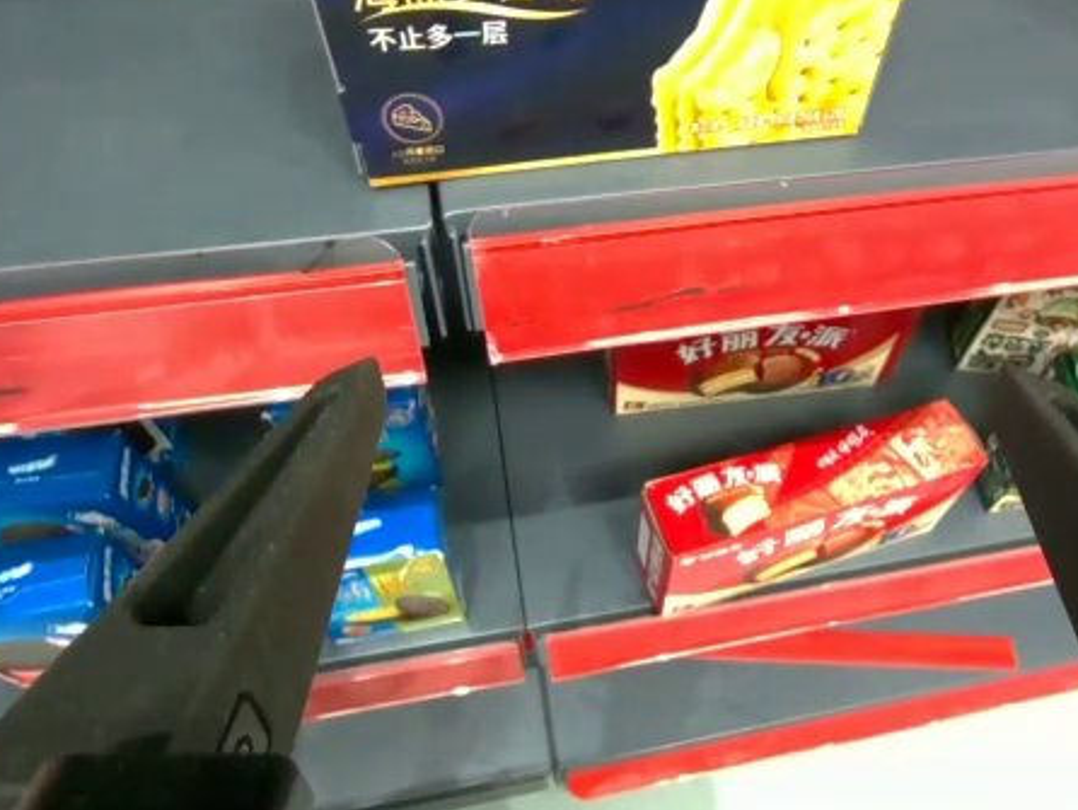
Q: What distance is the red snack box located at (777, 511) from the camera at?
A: Somewhere near 51.1 centimetres.
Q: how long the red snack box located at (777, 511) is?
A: I'd say 24.8 centimetres.
